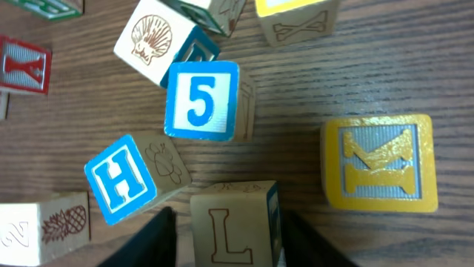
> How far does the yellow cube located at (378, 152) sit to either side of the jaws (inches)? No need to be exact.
It's 2 in to the right.
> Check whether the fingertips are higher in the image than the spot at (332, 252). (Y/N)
Y.
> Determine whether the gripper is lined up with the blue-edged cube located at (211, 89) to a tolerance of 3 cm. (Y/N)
N
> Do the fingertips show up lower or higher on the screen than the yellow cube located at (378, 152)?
In the 2D image, the fingertips appear lower than the yellow cube located at (378, 152).
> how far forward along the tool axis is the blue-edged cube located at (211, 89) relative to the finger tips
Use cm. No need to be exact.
Something like 2 cm.
